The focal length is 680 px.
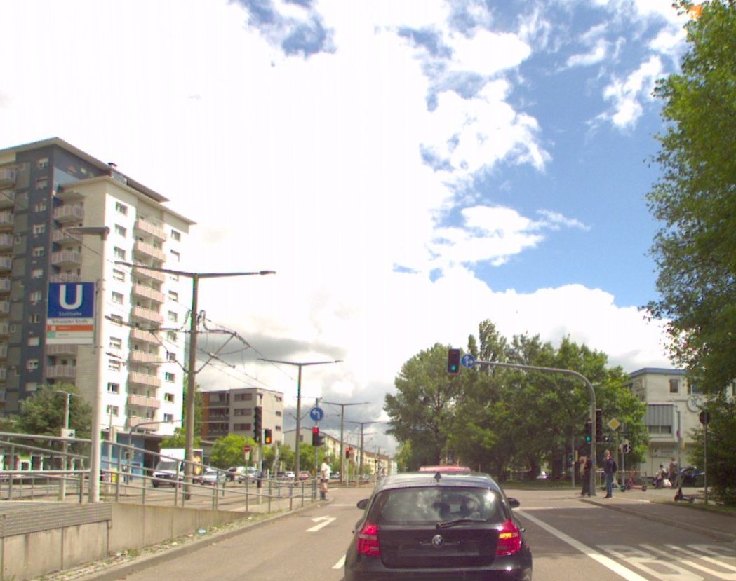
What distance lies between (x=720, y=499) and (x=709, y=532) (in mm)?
8167

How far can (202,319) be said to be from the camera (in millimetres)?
30926

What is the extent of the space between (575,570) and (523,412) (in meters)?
50.8

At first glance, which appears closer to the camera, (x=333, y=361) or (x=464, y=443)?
(x=333, y=361)

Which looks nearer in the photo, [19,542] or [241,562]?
[19,542]

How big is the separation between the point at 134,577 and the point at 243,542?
150 inches

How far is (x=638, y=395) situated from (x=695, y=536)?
169ft

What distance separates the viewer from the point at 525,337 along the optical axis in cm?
7042

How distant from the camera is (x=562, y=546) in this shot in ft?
36.6

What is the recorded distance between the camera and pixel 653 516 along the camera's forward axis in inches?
635

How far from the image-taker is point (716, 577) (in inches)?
301

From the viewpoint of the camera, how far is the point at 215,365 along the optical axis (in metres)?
29.4

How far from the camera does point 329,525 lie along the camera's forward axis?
1600cm

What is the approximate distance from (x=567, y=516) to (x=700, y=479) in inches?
248

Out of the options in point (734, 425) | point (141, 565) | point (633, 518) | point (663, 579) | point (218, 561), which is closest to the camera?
point (663, 579)

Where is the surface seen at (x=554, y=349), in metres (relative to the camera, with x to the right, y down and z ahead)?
(20.02, 6.07, 71.31)

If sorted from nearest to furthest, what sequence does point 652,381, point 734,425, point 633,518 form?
point 633,518, point 734,425, point 652,381

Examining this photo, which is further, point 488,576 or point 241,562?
point 241,562

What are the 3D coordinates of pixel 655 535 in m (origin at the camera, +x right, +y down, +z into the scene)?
(5.82, 4.76, 12.53)

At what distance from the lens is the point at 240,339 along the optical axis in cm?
3085

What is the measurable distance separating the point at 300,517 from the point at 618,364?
4395 cm

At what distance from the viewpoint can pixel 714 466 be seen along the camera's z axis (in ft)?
65.5

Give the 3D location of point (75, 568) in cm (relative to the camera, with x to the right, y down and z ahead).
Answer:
(-382, 359, 878)
